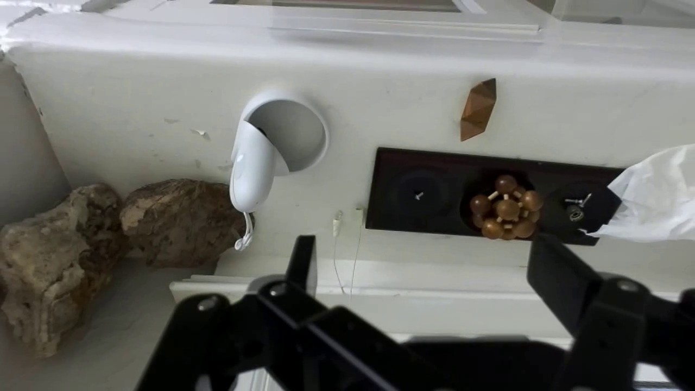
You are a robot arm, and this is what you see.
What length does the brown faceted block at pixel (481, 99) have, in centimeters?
Around 6.0 centimeters
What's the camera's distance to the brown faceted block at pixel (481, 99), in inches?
Around 15.4 inches
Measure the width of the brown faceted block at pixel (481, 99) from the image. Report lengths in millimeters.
Around 26 millimeters
